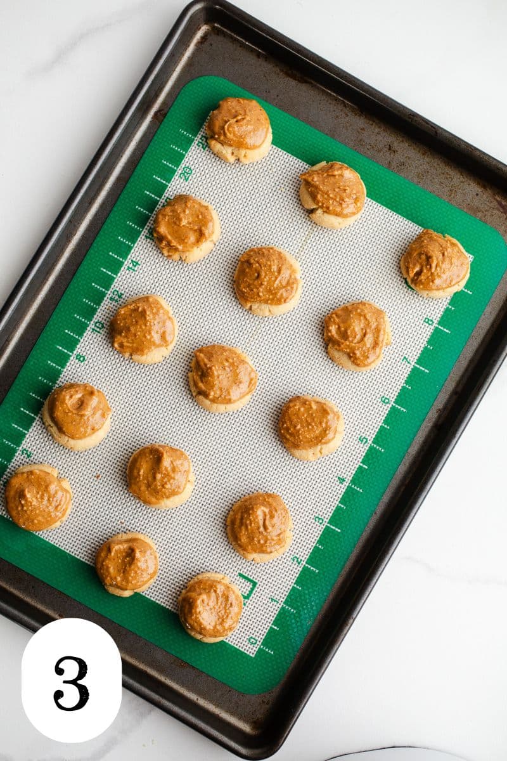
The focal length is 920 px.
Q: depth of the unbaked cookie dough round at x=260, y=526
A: 50 cm.
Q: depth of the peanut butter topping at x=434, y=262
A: 51 cm.
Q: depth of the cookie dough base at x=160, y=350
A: 51 cm.
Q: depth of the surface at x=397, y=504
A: 52 cm.
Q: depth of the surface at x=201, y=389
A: 51 cm.
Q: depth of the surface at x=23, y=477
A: 50 cm.
